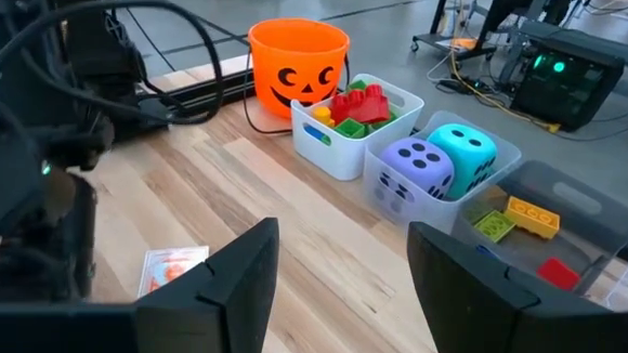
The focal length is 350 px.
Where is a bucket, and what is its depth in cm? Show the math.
Position in the image: (304, 83)
Edge pixels: (253, 68), (341, 68)
Size in pixels = 341 - 253 = 88 px
Physical size ≈ 14.9 cm
Depth = focal length * physical size / size in pixels = 350 * 14.9 / 88 = 59.3 cm
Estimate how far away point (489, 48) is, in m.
3.313
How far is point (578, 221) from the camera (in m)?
0.458
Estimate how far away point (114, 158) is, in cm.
52.0
